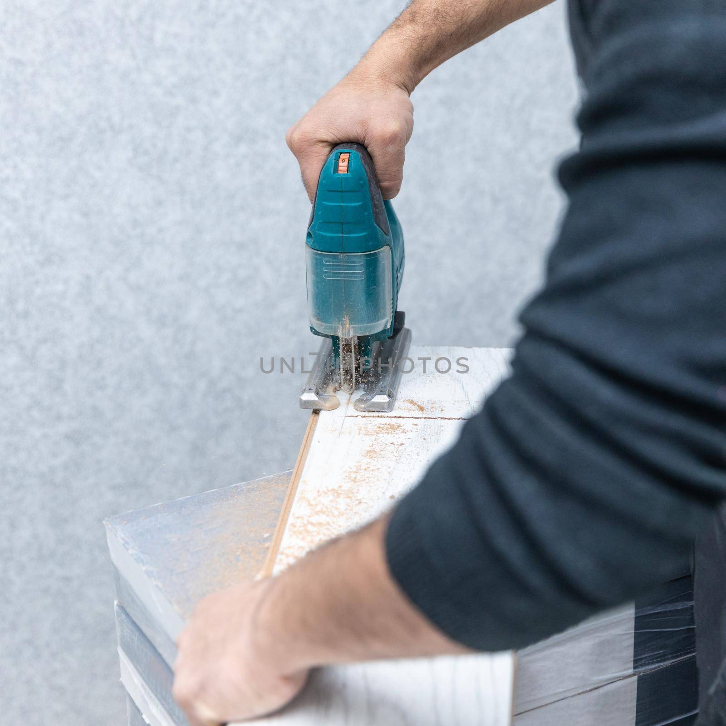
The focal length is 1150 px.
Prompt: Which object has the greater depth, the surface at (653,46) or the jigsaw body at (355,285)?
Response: the jigsaw body at (355,285)

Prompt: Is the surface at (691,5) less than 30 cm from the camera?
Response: no

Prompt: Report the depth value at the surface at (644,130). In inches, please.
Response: about 19 in

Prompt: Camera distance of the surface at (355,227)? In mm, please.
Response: about 851 mm

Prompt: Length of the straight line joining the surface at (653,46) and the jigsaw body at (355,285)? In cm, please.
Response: about 41 cm

